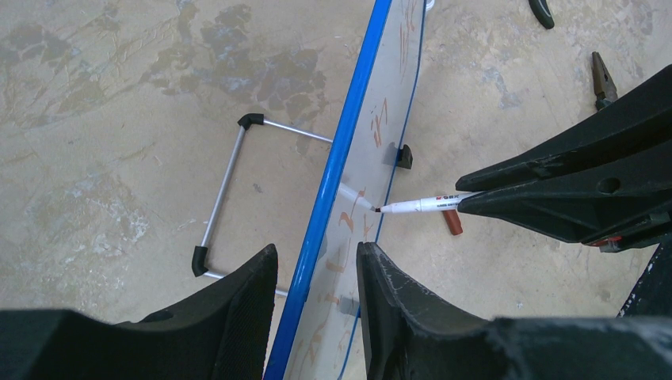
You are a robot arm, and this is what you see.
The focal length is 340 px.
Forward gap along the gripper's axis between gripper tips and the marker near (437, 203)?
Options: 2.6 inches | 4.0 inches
2.6 inches
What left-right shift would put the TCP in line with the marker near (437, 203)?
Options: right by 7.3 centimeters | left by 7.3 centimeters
right by 7.3 centimeters
